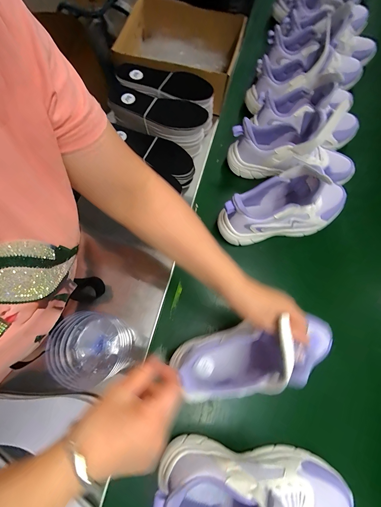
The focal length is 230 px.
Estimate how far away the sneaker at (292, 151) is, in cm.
49.8
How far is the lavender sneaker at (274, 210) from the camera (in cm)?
45.8
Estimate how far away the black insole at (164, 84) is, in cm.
50.1
